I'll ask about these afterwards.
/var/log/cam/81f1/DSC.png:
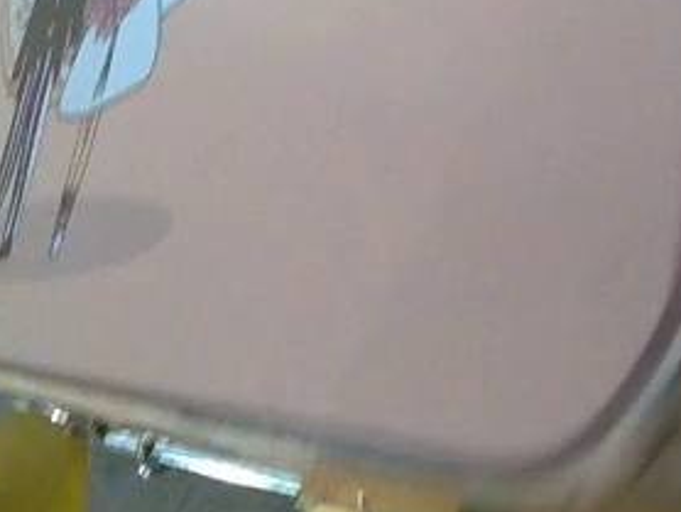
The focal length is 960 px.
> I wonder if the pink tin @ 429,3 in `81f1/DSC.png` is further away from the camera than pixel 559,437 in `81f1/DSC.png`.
yes
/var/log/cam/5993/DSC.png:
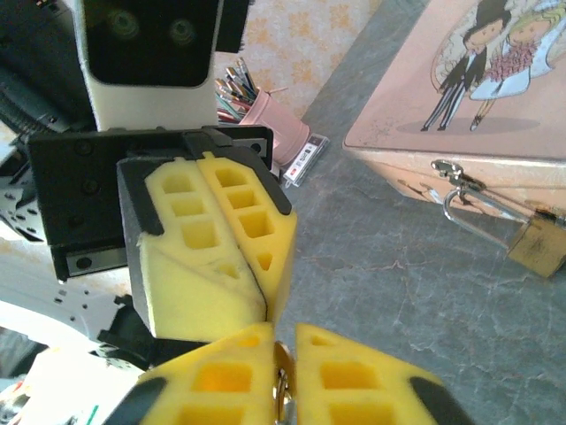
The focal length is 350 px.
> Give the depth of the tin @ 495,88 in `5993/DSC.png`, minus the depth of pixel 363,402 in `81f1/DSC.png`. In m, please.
0.13
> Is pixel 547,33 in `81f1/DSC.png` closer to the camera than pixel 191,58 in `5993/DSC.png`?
yes
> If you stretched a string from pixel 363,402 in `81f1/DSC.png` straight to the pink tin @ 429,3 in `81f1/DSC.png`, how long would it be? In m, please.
0.04
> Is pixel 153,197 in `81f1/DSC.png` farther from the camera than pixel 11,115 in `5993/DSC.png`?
no
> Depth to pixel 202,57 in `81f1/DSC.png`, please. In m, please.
0.12
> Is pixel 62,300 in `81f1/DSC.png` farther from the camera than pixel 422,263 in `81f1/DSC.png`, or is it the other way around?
pixel 62,300 in `81f1/DSC.png`
